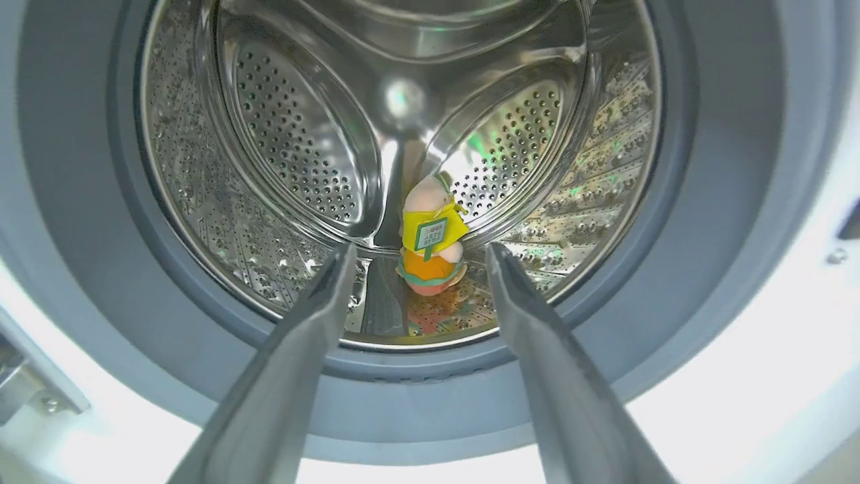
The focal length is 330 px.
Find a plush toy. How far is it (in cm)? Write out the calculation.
Pixel: (431, 267)
Endpoints: (401, 233), (462, 235)
Apparent size = √((462 - 401)² + (235 - 233)²) = 61 px
Real size ≈ 8.4 cm
Distance from the camera = focal length · real size / apparent size = 330 · 8.4 / 61 = 45.4 cm
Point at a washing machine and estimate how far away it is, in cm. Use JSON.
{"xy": [497, 101], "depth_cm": 47.6}
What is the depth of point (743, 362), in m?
0.19
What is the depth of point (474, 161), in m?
0.52
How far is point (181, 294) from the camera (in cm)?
20.3
